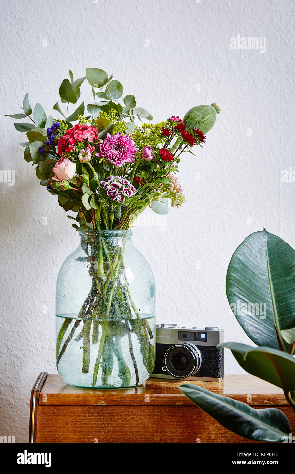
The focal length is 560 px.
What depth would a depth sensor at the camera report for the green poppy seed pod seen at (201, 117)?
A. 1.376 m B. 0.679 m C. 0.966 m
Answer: C
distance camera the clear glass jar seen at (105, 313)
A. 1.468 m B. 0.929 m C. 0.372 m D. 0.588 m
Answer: B
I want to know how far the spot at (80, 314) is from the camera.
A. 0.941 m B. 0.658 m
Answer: A
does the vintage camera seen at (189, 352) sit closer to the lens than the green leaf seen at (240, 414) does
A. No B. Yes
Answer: A
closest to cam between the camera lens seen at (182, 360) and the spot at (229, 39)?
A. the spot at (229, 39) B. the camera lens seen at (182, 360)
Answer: B
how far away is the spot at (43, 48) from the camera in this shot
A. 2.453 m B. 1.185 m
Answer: B
